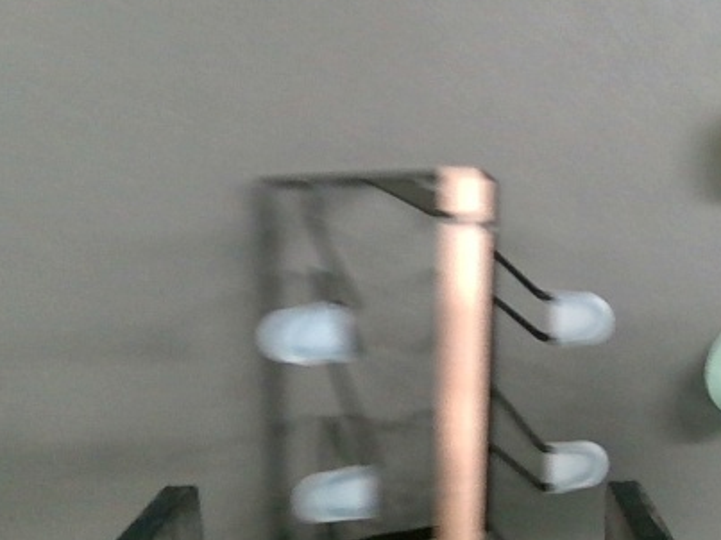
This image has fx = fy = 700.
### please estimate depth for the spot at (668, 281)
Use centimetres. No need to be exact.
45 centimetres

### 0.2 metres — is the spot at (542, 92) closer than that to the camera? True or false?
False

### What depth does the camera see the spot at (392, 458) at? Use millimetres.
437 millimetres

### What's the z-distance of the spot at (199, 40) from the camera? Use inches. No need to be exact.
15 inches

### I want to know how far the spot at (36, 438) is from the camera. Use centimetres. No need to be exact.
40 centimetres

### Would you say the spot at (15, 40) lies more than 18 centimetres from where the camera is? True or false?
True

